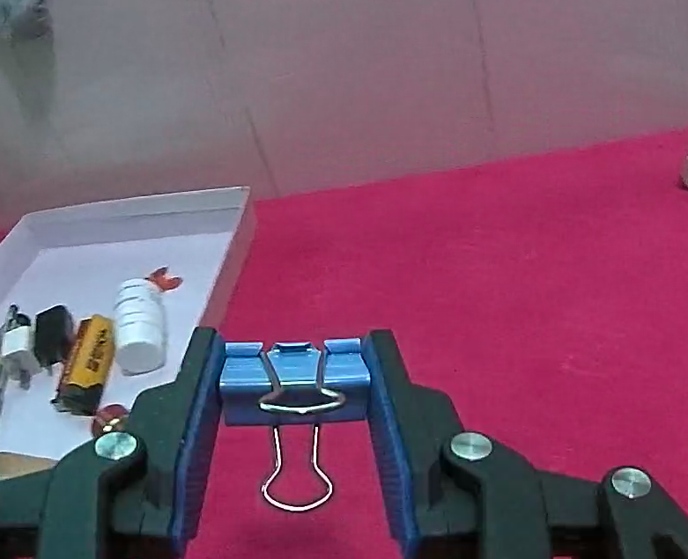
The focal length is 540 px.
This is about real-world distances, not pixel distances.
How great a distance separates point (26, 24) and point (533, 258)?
403mm

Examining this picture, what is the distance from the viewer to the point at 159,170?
0.435m

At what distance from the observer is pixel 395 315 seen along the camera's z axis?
1.035 ft

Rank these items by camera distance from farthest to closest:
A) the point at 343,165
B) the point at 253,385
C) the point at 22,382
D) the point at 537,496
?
the point at 343,165 → the point at 22,382 → the point at 253,385 → the point at 537,496

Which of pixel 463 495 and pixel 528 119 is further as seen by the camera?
pixel 528 119

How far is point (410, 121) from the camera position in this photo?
0.390 meters

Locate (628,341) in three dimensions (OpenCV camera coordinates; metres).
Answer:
(0.149, 0.037, 0.257)

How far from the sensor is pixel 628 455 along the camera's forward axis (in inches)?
8.40

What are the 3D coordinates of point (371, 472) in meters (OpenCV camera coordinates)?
(0.014, 0.091, 0.245)

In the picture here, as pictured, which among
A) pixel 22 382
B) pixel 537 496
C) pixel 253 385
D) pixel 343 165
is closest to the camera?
pixel 537 496

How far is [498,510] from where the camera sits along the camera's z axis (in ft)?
0.225

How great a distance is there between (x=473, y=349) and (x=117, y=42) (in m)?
0.334

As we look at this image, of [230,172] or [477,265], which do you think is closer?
[477,265]

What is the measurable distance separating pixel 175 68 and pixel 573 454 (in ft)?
1.202

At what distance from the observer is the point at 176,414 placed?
89 mm

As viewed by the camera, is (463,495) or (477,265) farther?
(477,265)

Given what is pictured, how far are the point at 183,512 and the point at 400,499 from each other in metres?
0.032

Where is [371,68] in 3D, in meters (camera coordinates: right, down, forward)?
(0.021, -0.149, 0.365)

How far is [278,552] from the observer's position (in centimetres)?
22.3

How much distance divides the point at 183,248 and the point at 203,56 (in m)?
0.149

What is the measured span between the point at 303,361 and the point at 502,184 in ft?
0.993

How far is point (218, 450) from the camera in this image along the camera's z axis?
0.271 meters

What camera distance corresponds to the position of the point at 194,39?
0.358 m
